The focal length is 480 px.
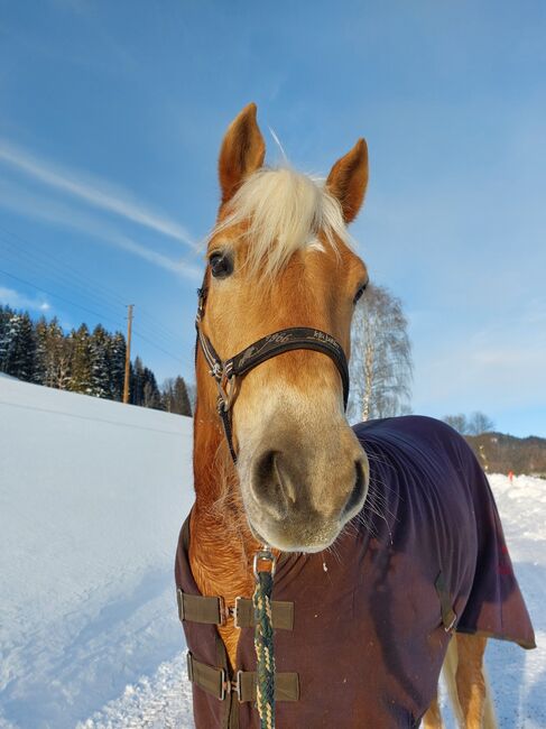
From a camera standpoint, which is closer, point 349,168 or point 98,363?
point 349,168

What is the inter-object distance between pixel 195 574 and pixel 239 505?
391 mm

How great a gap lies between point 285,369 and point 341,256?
649mm

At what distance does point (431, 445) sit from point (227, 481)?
204cm

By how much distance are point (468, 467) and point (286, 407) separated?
2.66m

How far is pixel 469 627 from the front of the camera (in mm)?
2855

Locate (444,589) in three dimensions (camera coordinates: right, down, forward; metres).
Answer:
(0.78, 1.03, 2.19)

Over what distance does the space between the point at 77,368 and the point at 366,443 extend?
5235 cm

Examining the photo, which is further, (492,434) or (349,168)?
(492,434)

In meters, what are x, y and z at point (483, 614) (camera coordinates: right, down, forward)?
(1.27, 1.50, 2.88)

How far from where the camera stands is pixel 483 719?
3.08m

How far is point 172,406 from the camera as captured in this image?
6669cm

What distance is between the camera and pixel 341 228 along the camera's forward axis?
1.90 metres

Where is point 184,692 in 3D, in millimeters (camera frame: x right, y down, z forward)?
(-640, 2371, 3471)

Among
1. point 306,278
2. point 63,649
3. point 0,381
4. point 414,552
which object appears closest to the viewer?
point 306,278

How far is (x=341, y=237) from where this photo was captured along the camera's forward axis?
1.90m

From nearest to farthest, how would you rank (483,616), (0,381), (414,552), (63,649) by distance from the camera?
1. (414,552)
2. (483,616)
3. (63,649)
4. (0,381)

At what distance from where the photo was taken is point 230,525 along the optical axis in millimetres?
1765

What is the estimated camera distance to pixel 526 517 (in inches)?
416

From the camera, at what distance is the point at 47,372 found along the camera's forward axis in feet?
185

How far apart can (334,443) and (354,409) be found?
1679cm

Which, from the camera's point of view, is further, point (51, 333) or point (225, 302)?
point (51, 333)

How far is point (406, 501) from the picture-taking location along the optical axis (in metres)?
2.12
